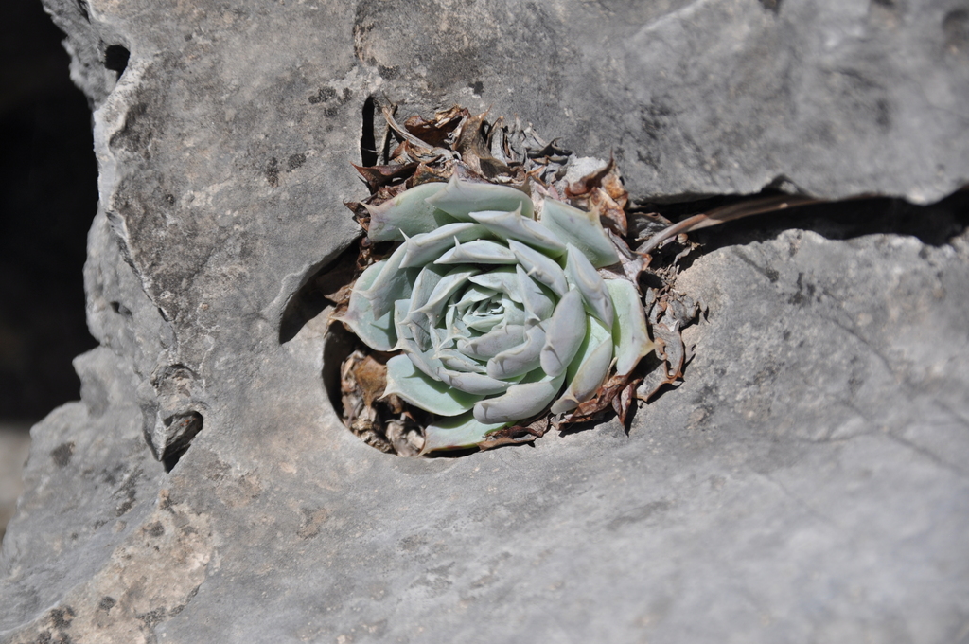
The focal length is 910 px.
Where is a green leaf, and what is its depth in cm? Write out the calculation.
Pixel: (480, 199)
Opposite edges: (431, 197), (531, 201)
Size in the image = √((531 − 431)² + (201 − 197)²) = 100 px
Physical size ≈ 3.2 cm
Distance from the camera = focal length × physical size / size in the image = 910 × 3.2 / 100 = 29.1 cm
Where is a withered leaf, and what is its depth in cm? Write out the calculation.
Pixel: (384, 173)
Opposite edges: (361, 175), (416, 166)
Size in the image = √((416 − 361)² + (175 − 166)²) = 56 px
Physical size ≈ 1.9 cm
Distance from the camera = focal length × physical size / size in the image = 910 × 1.9 / 56 = 30.9 cm
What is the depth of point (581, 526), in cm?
27.2
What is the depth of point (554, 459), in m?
0.297
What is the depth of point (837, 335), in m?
0.266
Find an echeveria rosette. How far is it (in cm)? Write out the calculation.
Pixel: (492, 309)
Opposite edges: (364, 271), (649, 349)
Size in the image = √((649 − 364)² + (349 − 271)²) = 295 px
Physical size ≈ 9.6 cm
Distance from the camera = focal length × physical size / size in the image = 910 × 9.6 / 295 = 29.6 cm
